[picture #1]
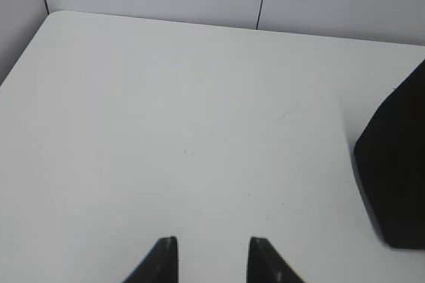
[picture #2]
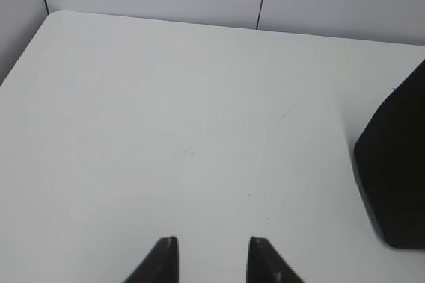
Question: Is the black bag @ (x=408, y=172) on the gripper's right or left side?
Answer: right

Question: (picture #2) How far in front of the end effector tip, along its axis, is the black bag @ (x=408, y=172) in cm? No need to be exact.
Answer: 23 cm

